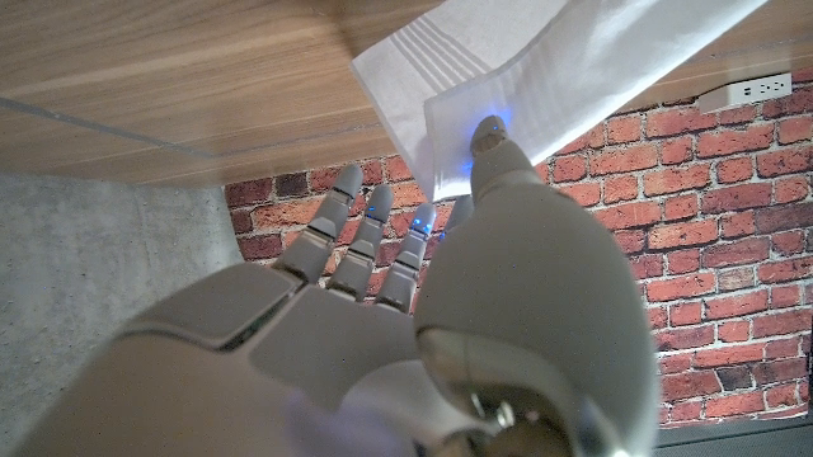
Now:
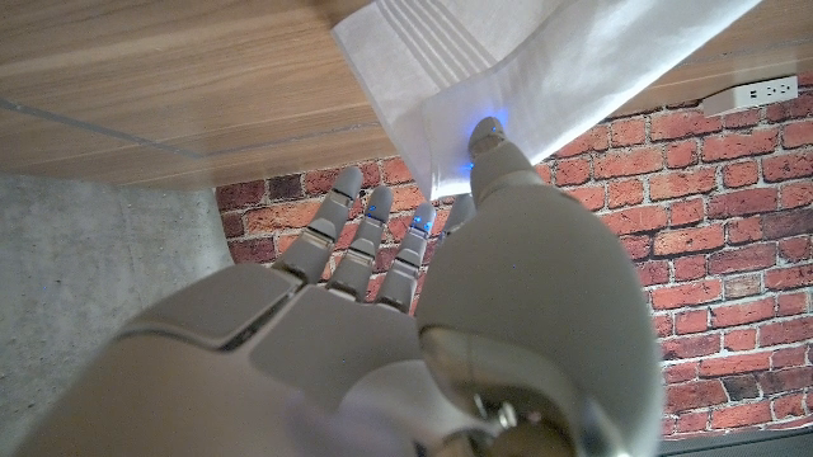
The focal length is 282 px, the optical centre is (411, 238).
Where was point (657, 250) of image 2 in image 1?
[651, 244]
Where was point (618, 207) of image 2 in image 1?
[613, 203]
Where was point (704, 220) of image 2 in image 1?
[698, 215]
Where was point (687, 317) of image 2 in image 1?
[681, 310]
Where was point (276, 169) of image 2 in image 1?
[282, 167]
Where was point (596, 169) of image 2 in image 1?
[592, 166]
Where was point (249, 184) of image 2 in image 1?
[257, 182]
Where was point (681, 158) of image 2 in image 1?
[676, 154]
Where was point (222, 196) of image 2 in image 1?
[232, 193]
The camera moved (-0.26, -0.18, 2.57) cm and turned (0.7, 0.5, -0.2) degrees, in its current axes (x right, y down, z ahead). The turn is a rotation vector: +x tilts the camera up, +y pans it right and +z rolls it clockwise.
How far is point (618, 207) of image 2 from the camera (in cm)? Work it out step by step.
Match in image 1: (613, 203)
Lens distortion: small
Corrected for the turn = (613, 203) rotated by (-0.7, -0.5, 0.2) degrees = (609, 207)
Shift in x = 609 − 618 = -9 px, too small to triangulate
Depth ≈ 73.1 cm
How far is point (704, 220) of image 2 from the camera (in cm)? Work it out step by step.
Match in image 1: (698, 215)
Lens distortion: small
Corrected for the turn = (698, 215) rotated by (-0.7, -0.5, 0.2) degrees = (693, 220)
Shift in x = 693 − 704 = -11 px
Pixels from centre = 693 − 411 = 282 px
Depth = (focal length × move right − pixels from centre × move ahead) ÷ shift = (282 × (-0.26) − 282 × 2.57) ÷ (-11) = (-73.32 − 724.74) ÷ (-11) = -798.06 ÷ (-11) = 72.6 cm
